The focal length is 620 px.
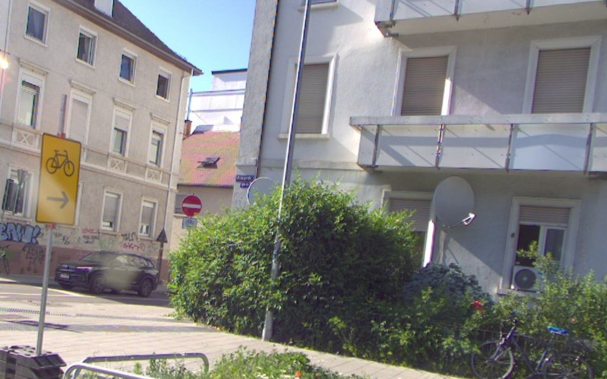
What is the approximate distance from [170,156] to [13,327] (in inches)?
954

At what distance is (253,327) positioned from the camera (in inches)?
492

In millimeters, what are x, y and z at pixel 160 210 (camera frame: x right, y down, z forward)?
(-7824, 1041, 33336)

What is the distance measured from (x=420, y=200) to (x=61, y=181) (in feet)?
39.3

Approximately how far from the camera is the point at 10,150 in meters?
24.4

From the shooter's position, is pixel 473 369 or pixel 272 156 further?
pixel 272 156

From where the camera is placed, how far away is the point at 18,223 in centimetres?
2475

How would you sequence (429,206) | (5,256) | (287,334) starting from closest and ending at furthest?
(287,334), (429,206), (5,256)

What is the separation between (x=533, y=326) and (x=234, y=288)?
5480 millimetres

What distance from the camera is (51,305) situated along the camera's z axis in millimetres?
16941

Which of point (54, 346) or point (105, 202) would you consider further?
point (105, 202)

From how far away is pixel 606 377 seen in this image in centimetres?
1027

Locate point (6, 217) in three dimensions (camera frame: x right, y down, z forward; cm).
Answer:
(-1223, 97, 2416)

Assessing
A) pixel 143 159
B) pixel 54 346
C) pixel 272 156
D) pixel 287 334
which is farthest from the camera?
pixel 143 159

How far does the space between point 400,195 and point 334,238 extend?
4.97 meters

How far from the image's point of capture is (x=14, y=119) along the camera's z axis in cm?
2452

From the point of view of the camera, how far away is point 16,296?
56.5 ft

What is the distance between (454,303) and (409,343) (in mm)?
1274

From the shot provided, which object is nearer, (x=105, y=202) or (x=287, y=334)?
(x=287, y=334)

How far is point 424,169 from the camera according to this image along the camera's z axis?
1638cm

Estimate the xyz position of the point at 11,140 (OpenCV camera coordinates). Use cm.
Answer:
(-1199, -206, 2446)

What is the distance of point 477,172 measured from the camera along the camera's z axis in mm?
16027

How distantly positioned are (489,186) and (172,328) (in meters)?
8.47
